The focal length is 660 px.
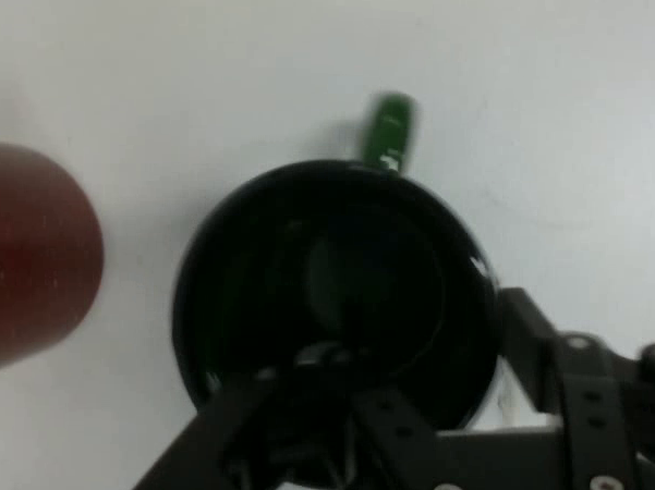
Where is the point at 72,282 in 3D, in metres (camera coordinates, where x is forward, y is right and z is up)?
(0.239, -0.092, -0.014)

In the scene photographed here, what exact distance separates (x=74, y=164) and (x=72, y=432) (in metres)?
0.110

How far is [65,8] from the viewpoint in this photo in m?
0.258

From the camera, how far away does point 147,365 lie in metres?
0.267

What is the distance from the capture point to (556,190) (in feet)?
0.816

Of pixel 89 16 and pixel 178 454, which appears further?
pixel 89 16

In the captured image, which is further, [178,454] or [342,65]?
[342,65]

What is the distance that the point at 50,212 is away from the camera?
9.02 inches

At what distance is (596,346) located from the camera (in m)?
0.144

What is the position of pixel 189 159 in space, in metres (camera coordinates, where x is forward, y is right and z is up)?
(0.258, -0.054, 0.033)

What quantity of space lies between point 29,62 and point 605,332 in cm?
24.5

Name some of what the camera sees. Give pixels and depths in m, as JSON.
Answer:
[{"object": "red mug", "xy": [28, 252], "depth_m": 0.210}]

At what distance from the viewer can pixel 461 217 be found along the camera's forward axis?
251 millimetres

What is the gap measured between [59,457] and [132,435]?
0.109 ft

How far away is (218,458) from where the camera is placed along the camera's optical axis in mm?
113

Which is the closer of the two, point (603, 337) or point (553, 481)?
point (553, 481)

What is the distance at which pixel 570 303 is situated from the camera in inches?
9.92

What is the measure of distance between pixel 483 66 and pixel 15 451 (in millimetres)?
244
